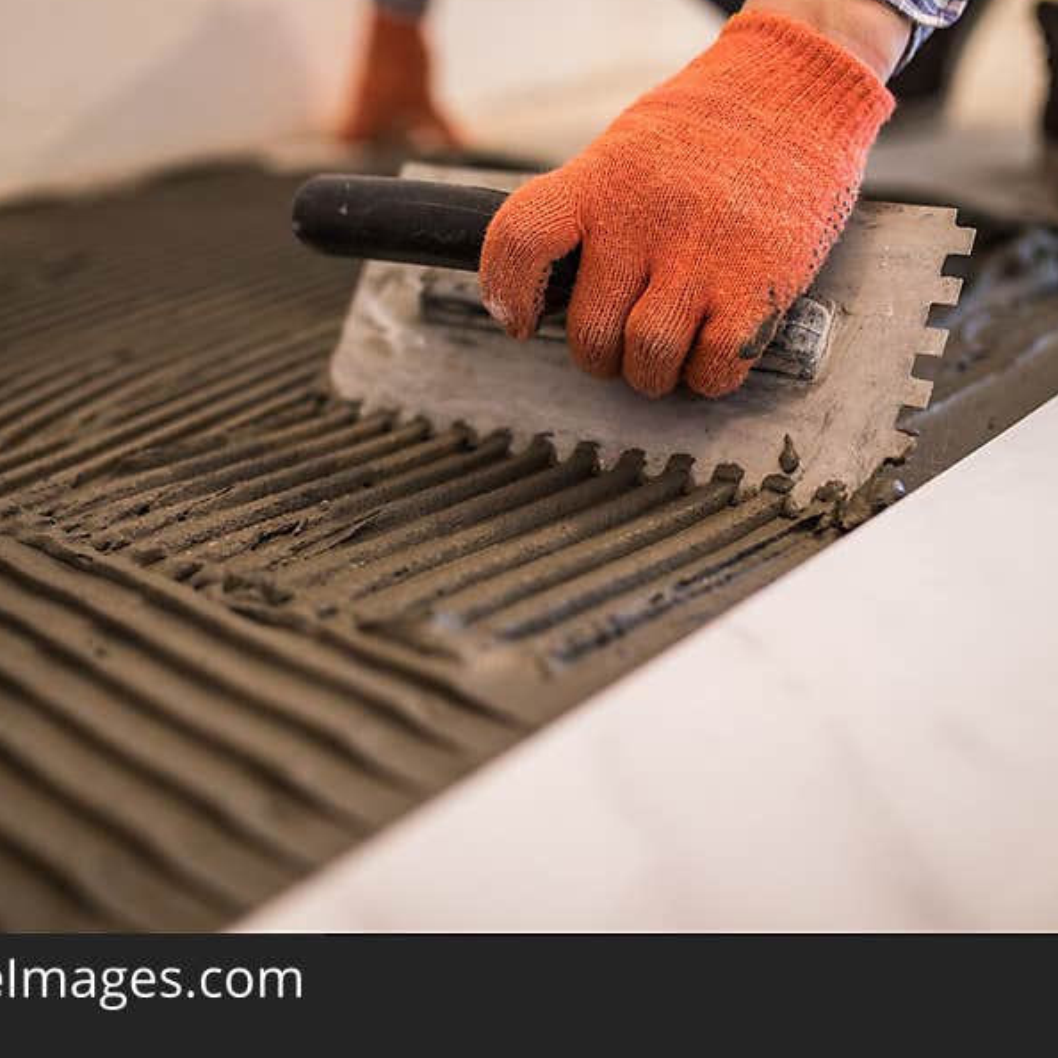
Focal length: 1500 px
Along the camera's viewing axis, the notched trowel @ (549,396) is 59 centimetres out.
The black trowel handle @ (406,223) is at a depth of 56 centimetres.
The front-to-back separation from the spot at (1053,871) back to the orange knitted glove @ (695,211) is 12 centimetres.
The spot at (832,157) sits 54 centimetres from the camera.
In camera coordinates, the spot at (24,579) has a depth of 50 centimetres.
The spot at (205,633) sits 47 centimetres from the camera.
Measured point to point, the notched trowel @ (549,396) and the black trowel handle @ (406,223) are 9 centimetres apart.
